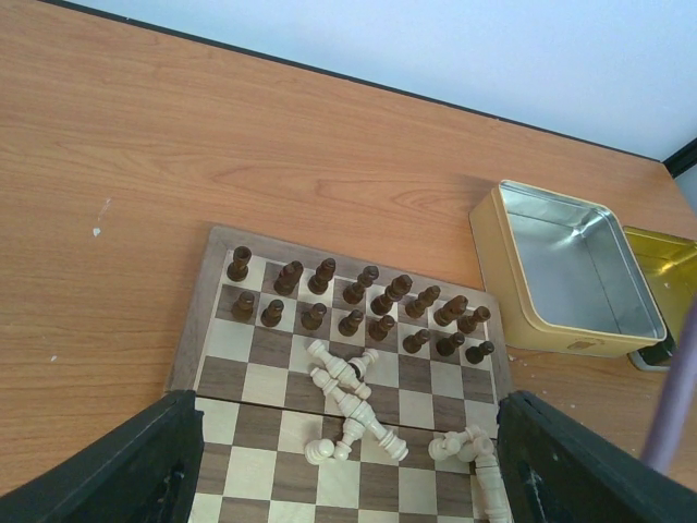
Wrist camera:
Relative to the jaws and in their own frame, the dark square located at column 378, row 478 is 2 centimetres to the right, 20 centimetres down and 14 centimetres forward.
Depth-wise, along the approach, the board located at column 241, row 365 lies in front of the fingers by 18 centimetres.
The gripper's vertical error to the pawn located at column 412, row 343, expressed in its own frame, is 14 centimetres down.
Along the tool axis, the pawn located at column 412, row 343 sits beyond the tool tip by 23 centimetres.
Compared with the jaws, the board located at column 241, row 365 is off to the left.
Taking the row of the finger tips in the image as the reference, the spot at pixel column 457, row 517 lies below it.
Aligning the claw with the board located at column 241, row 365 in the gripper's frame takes 8 centimetres to the left and 13 centimetres down.
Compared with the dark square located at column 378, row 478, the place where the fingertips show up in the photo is higher.
